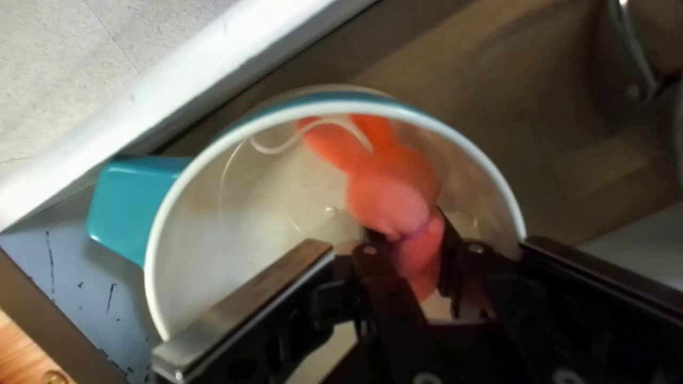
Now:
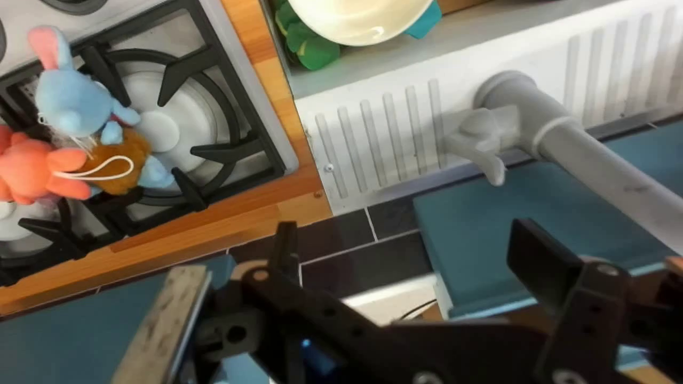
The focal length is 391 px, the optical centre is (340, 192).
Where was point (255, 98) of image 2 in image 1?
out of view
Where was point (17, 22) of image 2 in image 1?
out of view
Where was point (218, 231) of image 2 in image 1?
out of view
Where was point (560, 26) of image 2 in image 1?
out of view
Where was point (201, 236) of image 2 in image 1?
out of view
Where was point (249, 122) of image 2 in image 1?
out of view
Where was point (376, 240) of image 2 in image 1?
out of view
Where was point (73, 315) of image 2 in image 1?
out of view
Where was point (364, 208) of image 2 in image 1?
out of view
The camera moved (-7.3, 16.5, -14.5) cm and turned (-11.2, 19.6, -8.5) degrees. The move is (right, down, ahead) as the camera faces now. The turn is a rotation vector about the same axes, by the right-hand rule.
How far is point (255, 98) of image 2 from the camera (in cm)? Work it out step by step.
Match in image 1: out of view, so can't triangulate
Depth: about 27.4 cm
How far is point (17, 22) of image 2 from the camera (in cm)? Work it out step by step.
Match in image 1: out of view, so can't triangulate
Depth: about 22.7 cm
